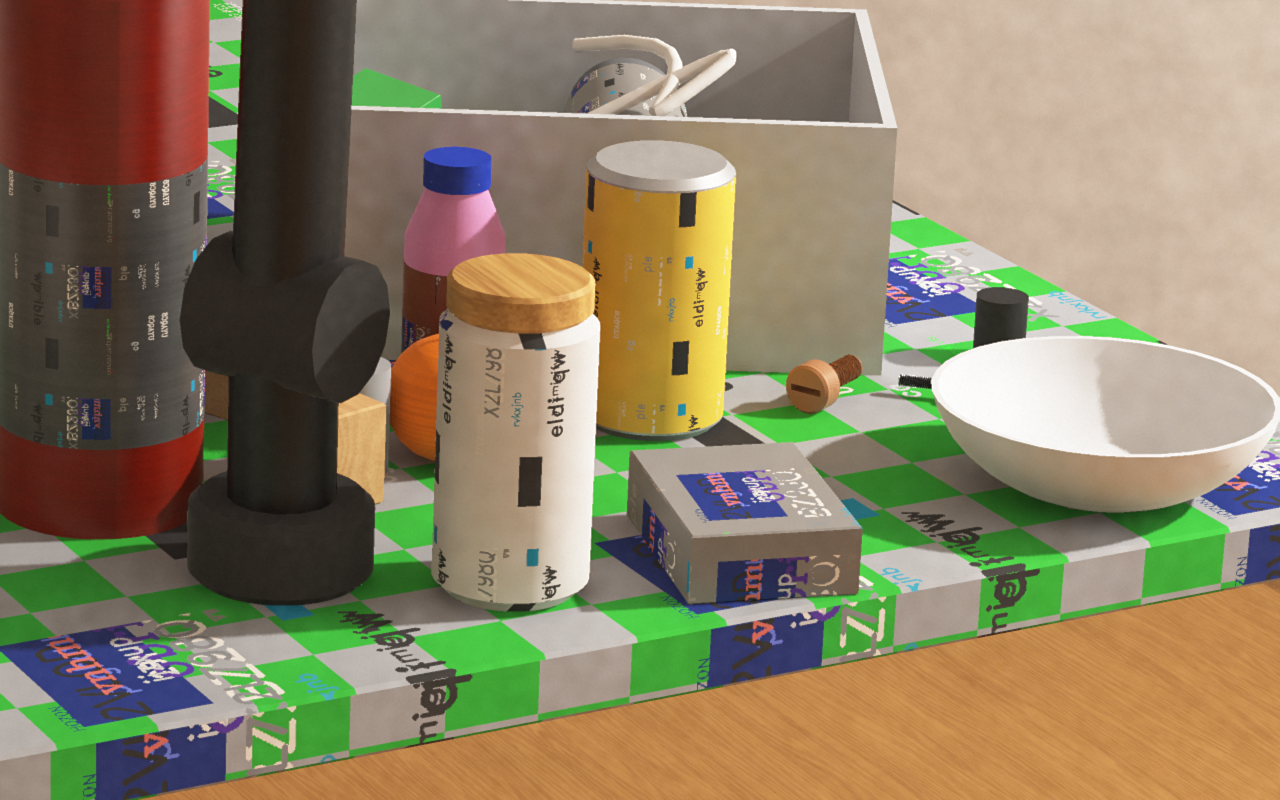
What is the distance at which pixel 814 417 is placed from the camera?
7.294 feet

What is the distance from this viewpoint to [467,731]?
194.6cm

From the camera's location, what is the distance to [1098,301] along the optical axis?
456.9 cm

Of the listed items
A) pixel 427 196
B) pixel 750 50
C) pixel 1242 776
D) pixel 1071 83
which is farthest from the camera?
pixel 1071 83

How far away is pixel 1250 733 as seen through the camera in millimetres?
3929

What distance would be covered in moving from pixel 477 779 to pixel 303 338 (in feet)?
6.11

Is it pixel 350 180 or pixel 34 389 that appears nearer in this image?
pixel 34 389

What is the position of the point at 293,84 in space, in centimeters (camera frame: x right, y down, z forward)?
(-13.6, -12.4, 193.0)

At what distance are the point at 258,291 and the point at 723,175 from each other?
28.2 centimetres

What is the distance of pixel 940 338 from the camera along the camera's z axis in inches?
91.85

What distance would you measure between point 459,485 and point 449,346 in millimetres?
57

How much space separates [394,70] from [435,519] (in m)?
0.48

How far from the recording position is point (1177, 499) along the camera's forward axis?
6.914 ft

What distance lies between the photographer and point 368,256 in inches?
88.72

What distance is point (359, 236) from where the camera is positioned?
2.25 m

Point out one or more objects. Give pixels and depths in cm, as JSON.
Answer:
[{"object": "box", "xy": [743, 523], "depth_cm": 201.4}, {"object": "jar", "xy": [515, 432], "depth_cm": 196.0}]

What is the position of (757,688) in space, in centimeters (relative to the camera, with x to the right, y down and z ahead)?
(9.5, 23.3, 397.1)
